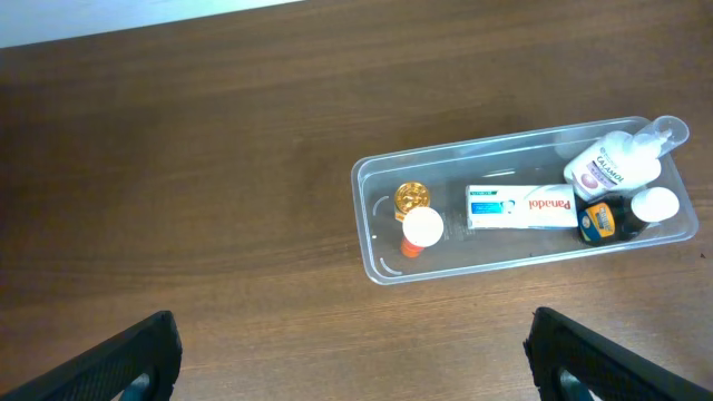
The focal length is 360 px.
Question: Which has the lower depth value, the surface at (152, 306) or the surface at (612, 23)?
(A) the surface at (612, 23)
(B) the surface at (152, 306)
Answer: B

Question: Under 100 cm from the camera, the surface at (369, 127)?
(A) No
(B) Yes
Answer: B

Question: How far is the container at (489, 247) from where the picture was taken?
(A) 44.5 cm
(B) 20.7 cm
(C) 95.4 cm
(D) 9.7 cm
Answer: A

